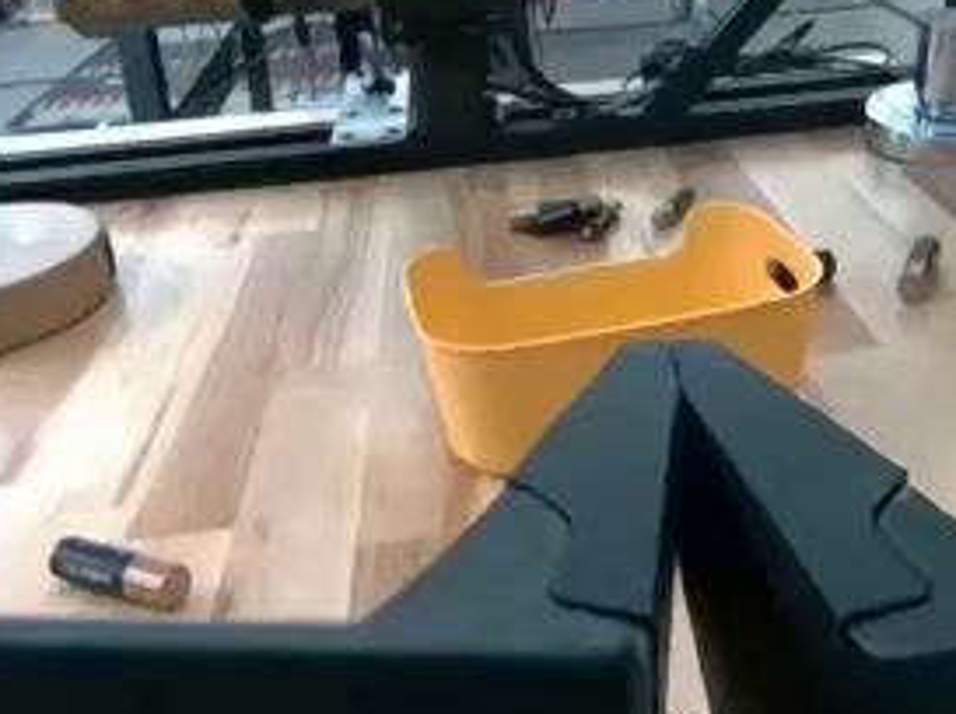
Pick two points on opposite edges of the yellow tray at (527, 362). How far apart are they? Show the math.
True span ≈ 15.0 cm
Edge pixels: (433, 371), (812, 257)
Apparent span = sqrt((812 - 433)^2 + (371 - 257)^2) = 396 px
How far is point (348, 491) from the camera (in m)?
0.42
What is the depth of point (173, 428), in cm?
46.9
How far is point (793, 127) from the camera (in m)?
0.76
